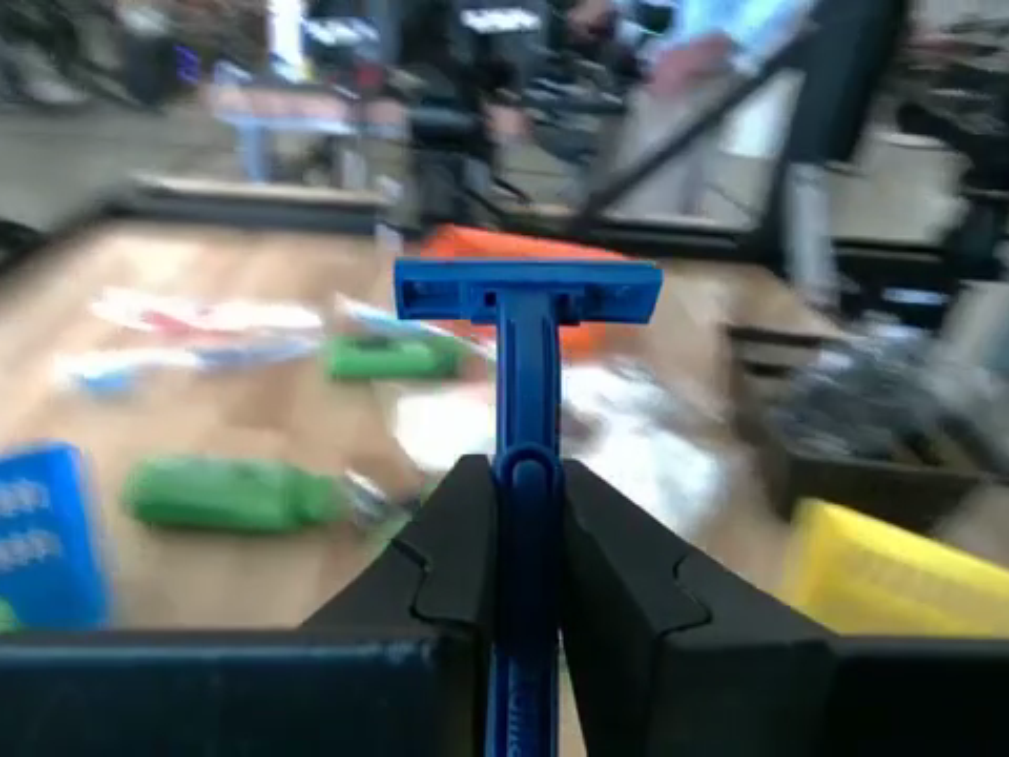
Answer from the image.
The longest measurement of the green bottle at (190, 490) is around 11 cm.
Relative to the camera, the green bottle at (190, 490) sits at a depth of 33 cm.
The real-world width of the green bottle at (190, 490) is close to 4 cm.
